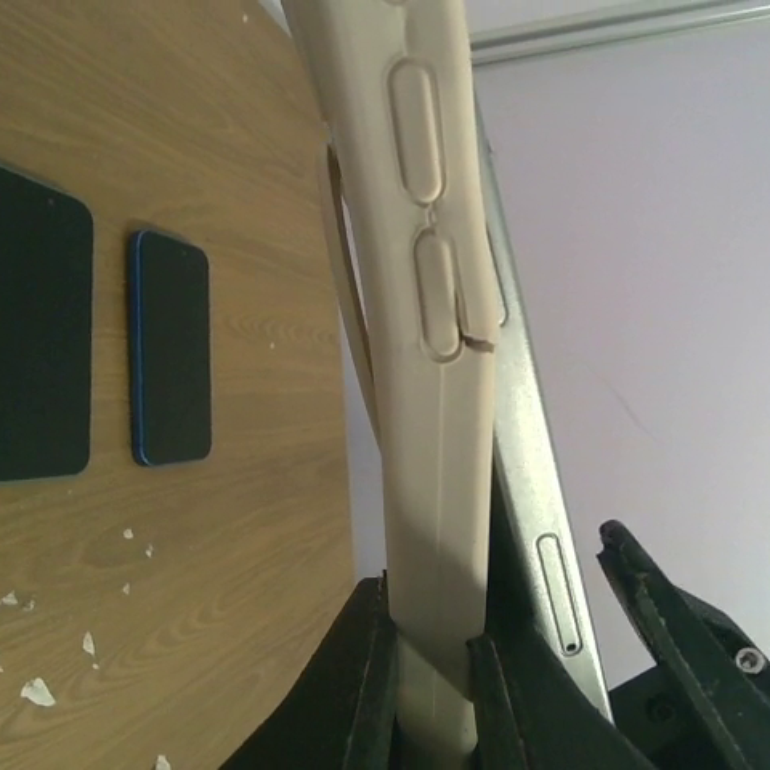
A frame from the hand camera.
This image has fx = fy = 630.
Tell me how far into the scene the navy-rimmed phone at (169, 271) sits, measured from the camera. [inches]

15.9 inches

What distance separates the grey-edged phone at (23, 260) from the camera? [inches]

11.7 inches

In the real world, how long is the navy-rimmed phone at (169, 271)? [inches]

5.8 inches

